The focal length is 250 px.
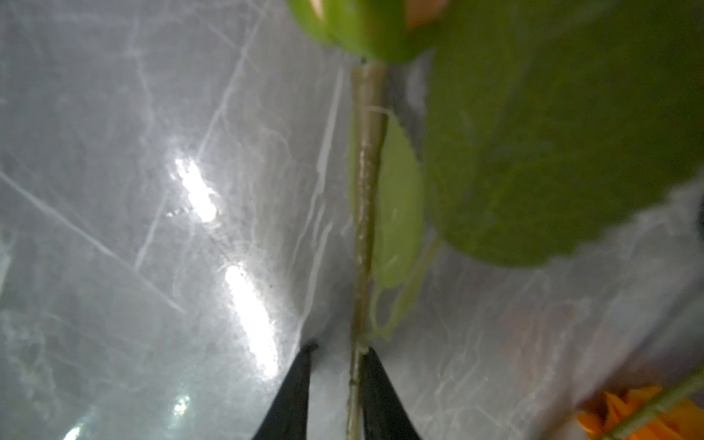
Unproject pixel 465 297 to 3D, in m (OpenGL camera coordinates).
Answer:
(0.046, -0.025, -0.089)

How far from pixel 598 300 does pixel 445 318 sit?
5.8 centimetres

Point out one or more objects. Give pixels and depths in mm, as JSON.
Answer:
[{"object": "green stem", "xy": [364, 213], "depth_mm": 77}]

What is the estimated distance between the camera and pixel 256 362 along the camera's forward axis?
0.312 ft

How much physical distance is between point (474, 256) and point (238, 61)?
0.090 m

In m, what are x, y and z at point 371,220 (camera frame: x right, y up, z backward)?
(0.010, 0.001, -0.078)

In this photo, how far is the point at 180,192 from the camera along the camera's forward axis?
0.242 ft

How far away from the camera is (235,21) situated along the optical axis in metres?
0.061

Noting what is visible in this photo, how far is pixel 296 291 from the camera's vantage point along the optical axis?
8.6 cm

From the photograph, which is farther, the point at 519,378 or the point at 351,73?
the point at 519,378

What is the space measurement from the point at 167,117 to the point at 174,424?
115mm

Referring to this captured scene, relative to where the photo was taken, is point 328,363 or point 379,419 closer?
point 379,419

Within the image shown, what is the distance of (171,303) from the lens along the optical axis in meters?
0.086

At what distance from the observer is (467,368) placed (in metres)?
0.100

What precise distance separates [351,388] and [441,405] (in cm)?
4.1

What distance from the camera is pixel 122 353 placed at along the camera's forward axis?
92 millimetres

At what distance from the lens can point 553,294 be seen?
9.0 cm
